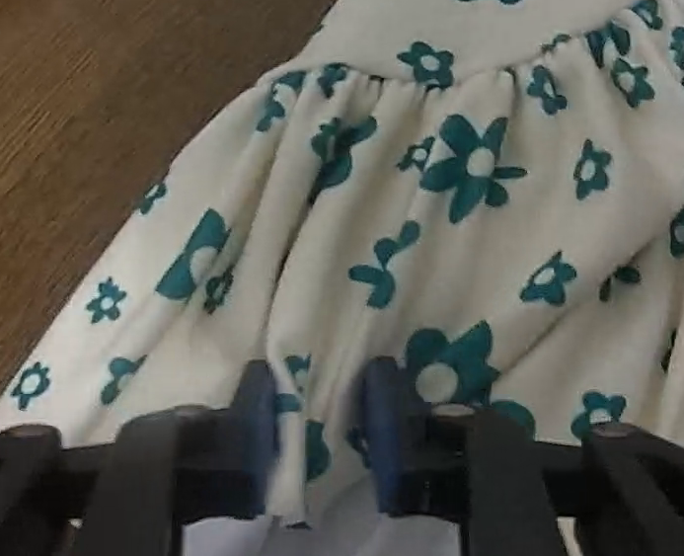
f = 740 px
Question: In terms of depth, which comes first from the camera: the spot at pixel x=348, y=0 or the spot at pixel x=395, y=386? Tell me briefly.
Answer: The spot at pixel x=395, y=386 sits closer.

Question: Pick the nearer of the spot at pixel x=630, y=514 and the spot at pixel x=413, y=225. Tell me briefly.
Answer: Should be the spot at pixel x=630, y=514.

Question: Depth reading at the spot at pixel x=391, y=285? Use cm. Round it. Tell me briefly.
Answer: 16cm.

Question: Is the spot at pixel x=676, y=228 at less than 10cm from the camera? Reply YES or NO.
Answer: NO.

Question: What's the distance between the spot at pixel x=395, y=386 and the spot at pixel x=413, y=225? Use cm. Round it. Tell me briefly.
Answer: Looks like 5cm.

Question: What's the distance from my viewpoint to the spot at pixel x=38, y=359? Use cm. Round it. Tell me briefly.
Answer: Close to 17cm.

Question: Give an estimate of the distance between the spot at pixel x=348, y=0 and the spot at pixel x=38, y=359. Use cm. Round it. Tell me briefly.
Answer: I get 14cm.

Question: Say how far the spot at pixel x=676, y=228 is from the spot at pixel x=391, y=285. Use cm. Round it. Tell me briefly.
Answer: Just about 7cm.

